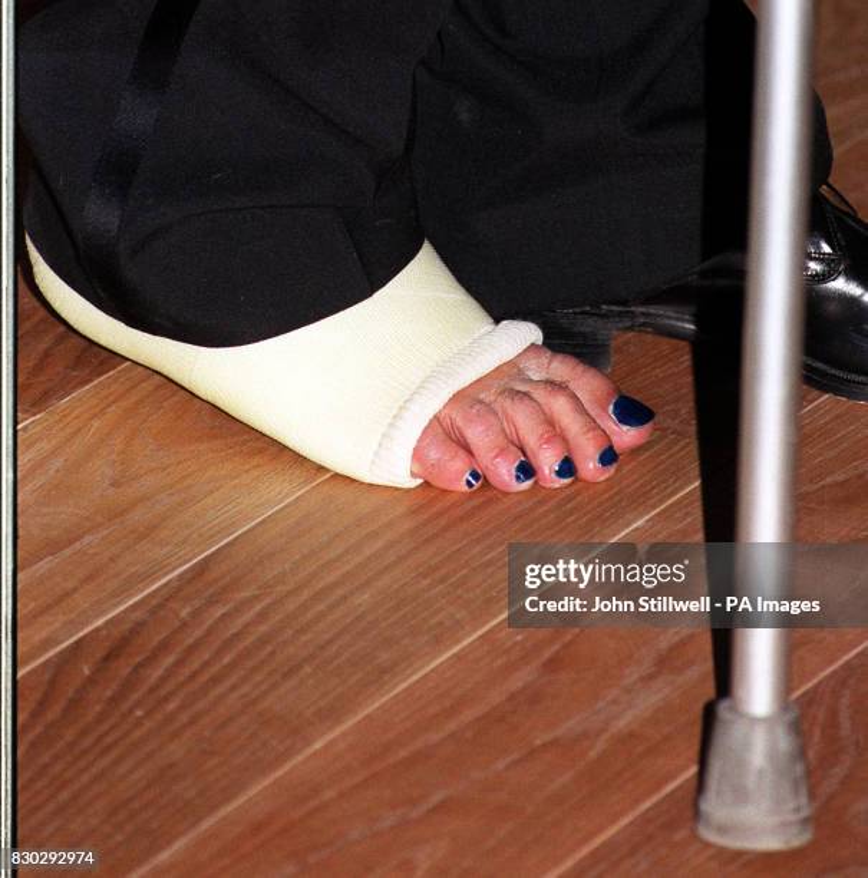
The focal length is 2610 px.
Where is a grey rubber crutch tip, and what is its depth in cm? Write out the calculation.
Position in the image: (755, 782)
Endpoints: (752, 716), (758, 850)
Apparent size = sqrt((758 - 752)^2 + (850 - 716)^2) = 134 px
True size: about 4.7 cm
Depth = focal length * true size / apparent size = 2610 * 4.7 / 134 = 91.5 cm
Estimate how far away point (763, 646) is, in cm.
90.0
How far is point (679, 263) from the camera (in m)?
1.22
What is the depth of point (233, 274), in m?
1.14
